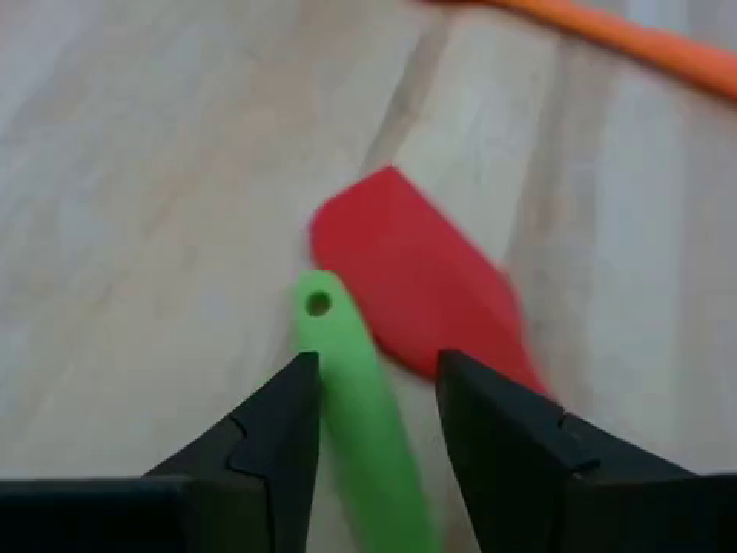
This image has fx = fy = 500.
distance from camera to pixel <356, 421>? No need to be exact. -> 10 centimetres
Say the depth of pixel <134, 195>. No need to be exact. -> 13 centimetres
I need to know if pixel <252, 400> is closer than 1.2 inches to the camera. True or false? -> False
